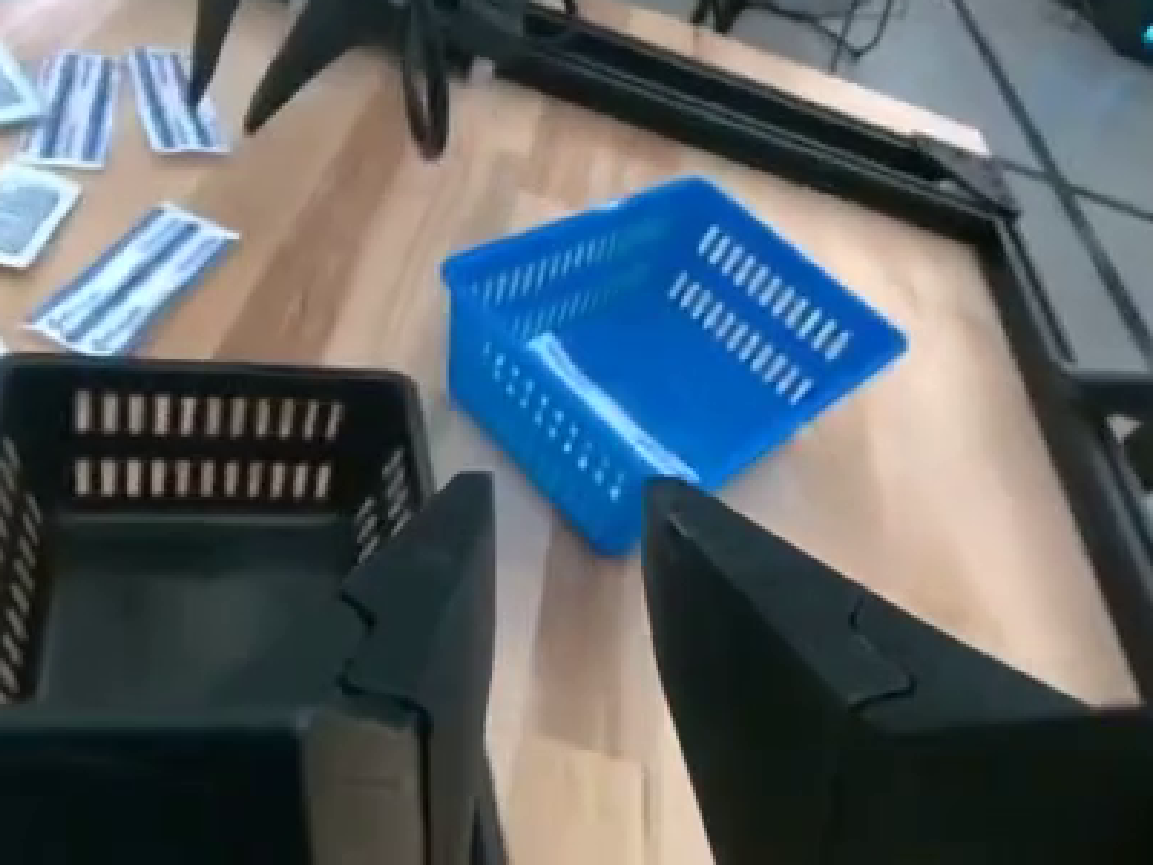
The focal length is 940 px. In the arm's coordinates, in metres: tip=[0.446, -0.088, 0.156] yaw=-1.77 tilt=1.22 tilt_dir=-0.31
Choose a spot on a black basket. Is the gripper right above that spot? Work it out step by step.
Black basket: pixel (182, 521)
Where the gripper would land: below the image
Error right in the image ≈ -0.056 m
Error up in the image ≈ 0.106 m
Image right, in the arm's axes = (cos(yaw), sin(yaw)) = (cos(-1.77), sin(-1.77)) = (-0.198, -0.980)
Image up, in the arm's axes = (-sin(yaw), cos(yaw)) = (0.980, -0.198)
Move = error right × image right + error up × image up = -0.056 × (-0.198, -0.980) + 0.106 × (0.980, -0.198) = (0.115, 0.034) m
New position = tip + move = (0.446, -0.088) + (0.115, 0.034) = (0.561, -0.054) m
Distance to move = √(0.115² + 0.034²) = 0.120 m
Lined up (within 0.02 m)? 0.120 ≥ 0.02, so no
